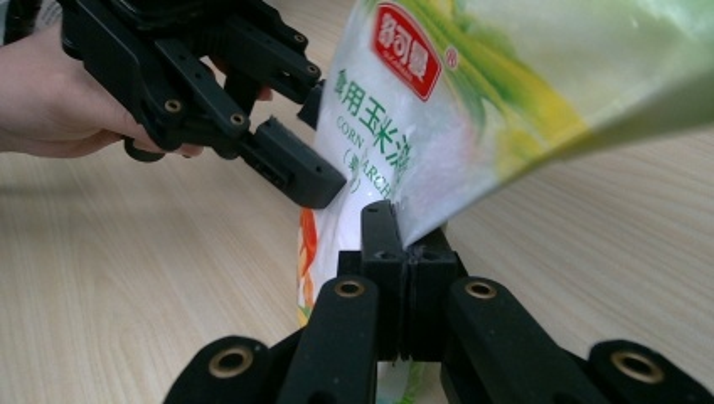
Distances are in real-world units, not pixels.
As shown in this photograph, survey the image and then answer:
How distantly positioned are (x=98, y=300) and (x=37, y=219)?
117mm

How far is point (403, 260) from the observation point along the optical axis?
0.256 ft

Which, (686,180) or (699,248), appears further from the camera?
(686,180)

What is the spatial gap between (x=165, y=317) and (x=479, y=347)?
214 millimetres

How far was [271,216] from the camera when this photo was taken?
0.819ft

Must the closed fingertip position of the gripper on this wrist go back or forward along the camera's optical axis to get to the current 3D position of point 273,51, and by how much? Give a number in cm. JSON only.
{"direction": "forward", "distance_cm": 6.4}

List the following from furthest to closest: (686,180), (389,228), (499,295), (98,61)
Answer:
(686,180)
(98,61)
(389,228)
(499,295)

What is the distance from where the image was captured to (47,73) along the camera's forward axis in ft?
0.536

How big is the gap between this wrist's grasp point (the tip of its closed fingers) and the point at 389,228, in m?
0.022

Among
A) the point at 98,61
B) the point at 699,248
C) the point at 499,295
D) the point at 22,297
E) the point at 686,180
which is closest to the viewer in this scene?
the point at 499,295

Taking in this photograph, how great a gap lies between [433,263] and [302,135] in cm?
23.5

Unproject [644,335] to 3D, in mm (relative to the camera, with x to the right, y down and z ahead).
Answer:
(132, 62, 167)

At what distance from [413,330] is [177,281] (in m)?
0.201

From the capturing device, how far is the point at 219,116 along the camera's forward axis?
0.139 meters

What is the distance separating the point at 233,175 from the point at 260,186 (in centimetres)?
2.8

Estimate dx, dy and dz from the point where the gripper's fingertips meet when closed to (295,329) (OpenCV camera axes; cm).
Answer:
(-4.2, 6.3, 8.7)

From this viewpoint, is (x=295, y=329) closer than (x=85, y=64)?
No

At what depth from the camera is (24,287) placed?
0.253 metres

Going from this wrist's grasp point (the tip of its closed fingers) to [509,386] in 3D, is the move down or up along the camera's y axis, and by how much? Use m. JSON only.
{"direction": "down", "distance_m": 0.018}

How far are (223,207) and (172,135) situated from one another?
0.133 meters

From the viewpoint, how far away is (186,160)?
0.303 meters

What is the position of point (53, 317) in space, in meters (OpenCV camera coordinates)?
(-0.195, 0.074, 0.234)

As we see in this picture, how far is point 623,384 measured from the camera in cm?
5.1

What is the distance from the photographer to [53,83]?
16.4 cm

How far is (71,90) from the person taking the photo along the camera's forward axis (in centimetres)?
16.3

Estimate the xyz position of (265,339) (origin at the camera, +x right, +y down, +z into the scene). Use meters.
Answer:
(-0.050, 0.075, 0.199)

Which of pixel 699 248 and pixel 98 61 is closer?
pixel 98 61
